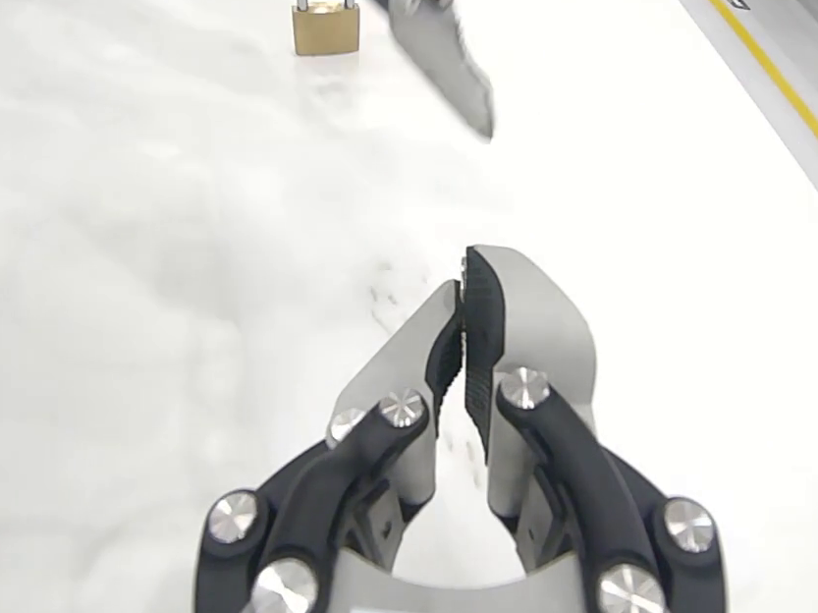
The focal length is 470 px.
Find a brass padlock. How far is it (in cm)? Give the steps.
Location: (328, 29)
Endpoints: (295, 6), (356, 6)
Size in the image = 356 - 295 = 61 px
Actual size ≈ 4.2 cm
Depth = focal length * actual size / size in the image = 470 * 4.2 / 61 = 32.4 cm
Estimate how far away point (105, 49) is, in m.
0.311
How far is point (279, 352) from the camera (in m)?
0.224
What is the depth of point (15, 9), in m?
0.320
